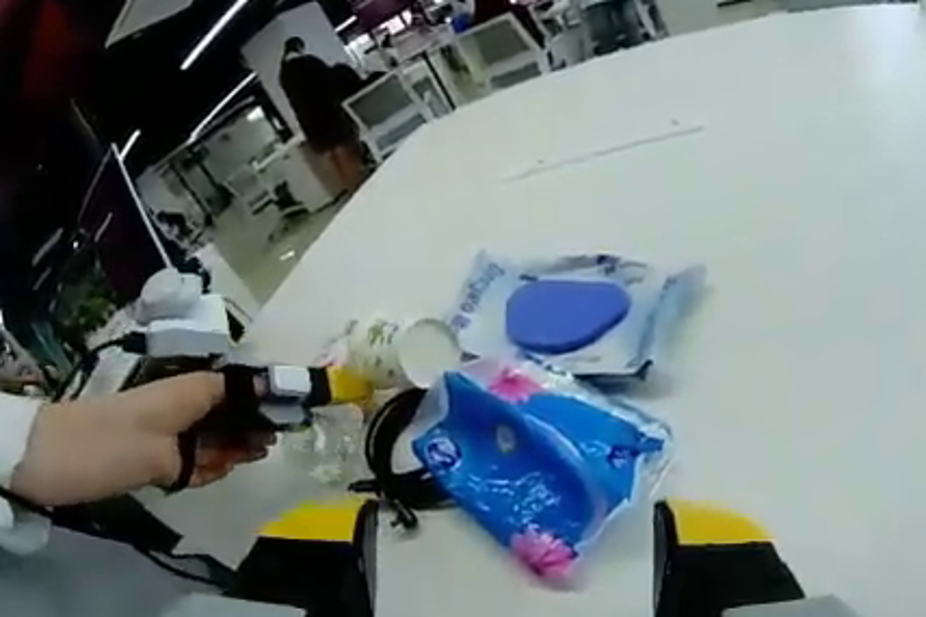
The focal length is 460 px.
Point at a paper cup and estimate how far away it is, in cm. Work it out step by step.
Position in the image: (390, 351)
Edge pixels: (403, 321), (403, 386)
Size in the image = 386 - 321 = 65 px
Actual size ≈ 4.8 cm
Depth = focal length × actual size / size in the image = 460 × 4.8 / 65 = 34.0 cm
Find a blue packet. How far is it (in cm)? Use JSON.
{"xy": [535, 453], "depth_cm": 24.7}
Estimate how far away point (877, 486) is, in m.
0.16
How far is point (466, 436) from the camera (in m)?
0.28
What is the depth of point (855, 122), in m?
0.38
